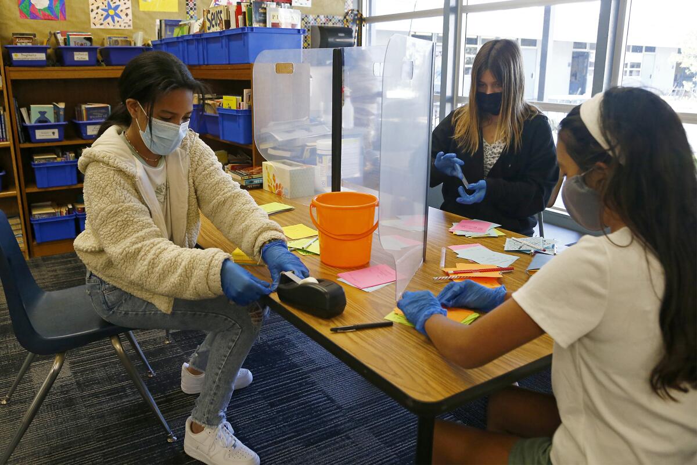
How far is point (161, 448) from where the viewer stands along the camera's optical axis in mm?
1827

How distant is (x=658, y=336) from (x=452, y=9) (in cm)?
407

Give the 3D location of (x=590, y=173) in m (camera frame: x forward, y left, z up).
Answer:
(1.03, -0.45, 0.11)

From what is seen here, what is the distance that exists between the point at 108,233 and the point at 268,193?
1131mm

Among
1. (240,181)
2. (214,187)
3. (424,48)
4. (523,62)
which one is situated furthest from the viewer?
(240,181)

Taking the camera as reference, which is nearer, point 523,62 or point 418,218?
point 418,218

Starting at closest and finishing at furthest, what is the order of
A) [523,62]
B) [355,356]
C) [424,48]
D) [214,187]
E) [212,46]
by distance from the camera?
[355,356]
[424,48]
[214,187]
[523,62]
[212,46]

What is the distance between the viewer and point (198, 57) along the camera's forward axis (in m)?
3.68

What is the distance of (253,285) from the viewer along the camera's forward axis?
1.31m

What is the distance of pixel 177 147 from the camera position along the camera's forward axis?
166cm

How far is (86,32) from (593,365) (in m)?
4.31

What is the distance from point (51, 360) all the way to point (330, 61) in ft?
5.87

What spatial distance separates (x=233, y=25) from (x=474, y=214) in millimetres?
1821

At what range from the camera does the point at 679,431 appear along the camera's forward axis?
3.08ft

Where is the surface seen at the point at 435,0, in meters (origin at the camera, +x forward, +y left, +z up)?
(4.70, -0.73, 1.95)

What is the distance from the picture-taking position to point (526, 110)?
229cm

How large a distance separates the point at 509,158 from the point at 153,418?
1.68 meters

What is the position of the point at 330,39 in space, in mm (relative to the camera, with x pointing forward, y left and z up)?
(4777, 151, 1645)

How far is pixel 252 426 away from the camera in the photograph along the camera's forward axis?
1938mm

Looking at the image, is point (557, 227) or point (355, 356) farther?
point (557, 227)

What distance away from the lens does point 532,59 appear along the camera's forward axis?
4.12m

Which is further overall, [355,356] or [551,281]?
[355,356]

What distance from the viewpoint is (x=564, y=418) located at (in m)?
1.01
